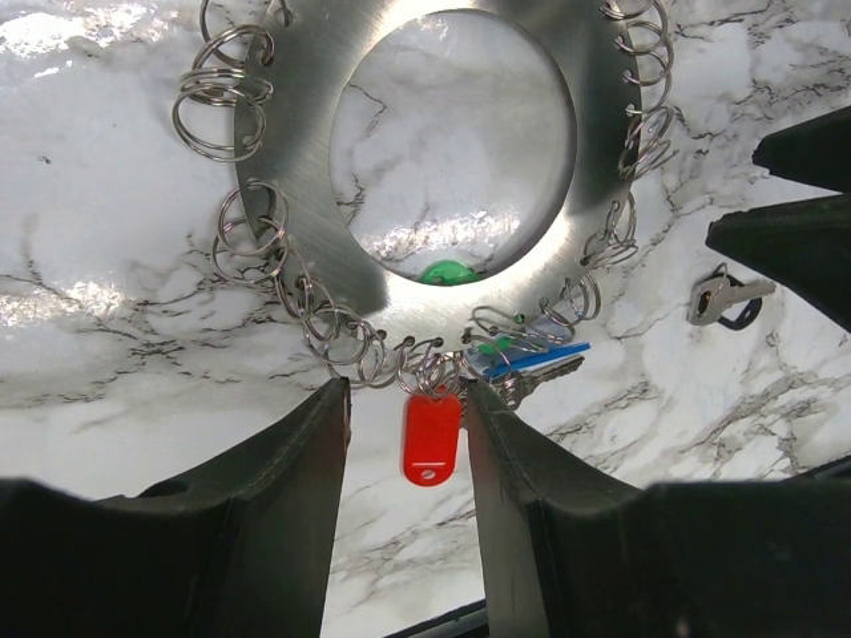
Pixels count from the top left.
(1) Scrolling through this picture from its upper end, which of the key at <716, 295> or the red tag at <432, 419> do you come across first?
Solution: the key
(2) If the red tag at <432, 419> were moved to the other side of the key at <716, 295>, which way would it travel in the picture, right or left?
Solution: right
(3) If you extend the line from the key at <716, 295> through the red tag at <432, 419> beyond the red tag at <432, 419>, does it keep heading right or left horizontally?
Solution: left
